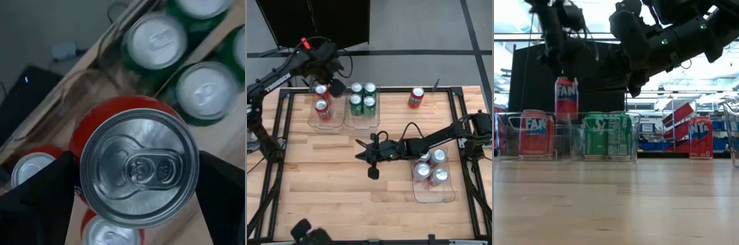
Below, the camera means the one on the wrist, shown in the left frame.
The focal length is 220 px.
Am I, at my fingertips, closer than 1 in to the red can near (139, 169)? yes
